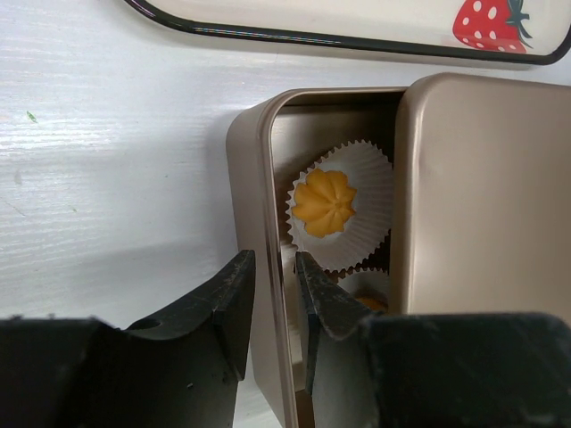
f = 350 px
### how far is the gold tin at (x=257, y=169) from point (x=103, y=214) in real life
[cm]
8.3 cm

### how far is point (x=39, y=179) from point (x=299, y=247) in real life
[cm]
13.7 cm

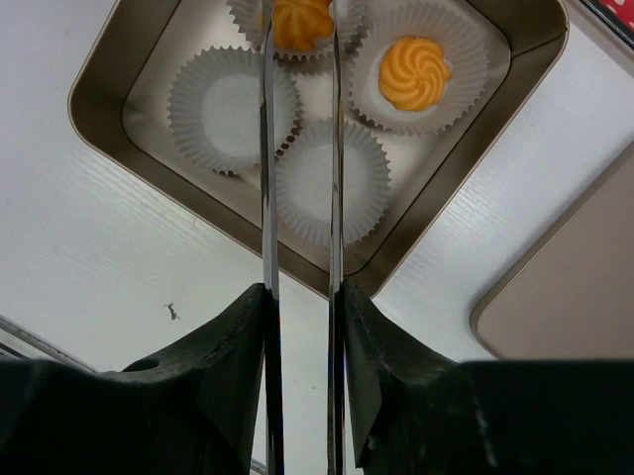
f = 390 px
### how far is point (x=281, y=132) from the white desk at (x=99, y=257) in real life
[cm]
15.2 cm

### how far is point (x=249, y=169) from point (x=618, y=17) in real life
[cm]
23.0 cm

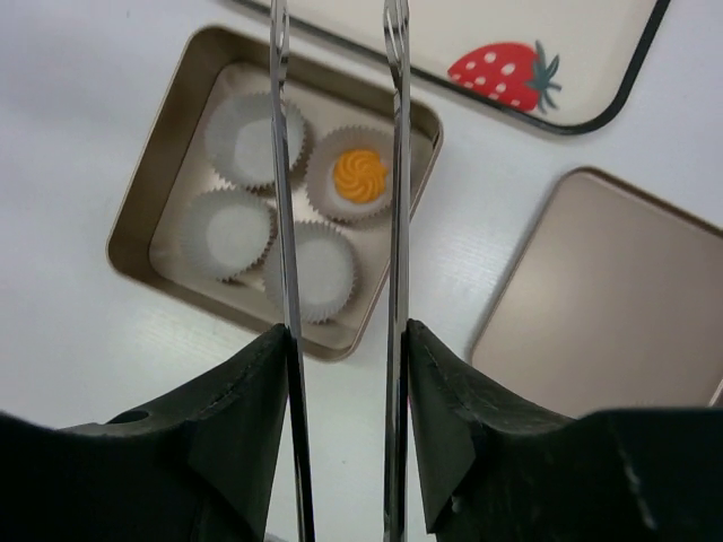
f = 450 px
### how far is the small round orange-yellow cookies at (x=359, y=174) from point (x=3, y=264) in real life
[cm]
29.9 cm

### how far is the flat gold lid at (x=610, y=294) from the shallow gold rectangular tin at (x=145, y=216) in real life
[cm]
35.4 cm

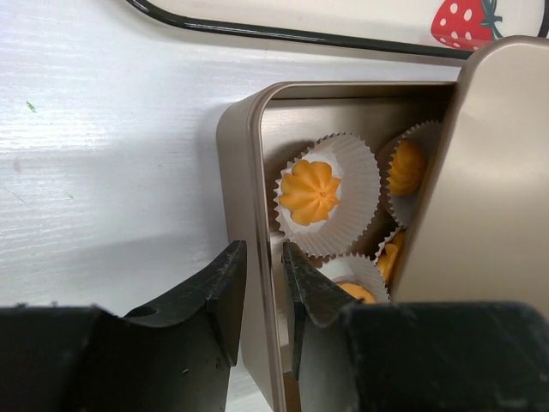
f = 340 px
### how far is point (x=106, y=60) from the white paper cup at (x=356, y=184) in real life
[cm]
16.2 cm

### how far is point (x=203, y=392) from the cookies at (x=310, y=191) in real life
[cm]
15.7 cm

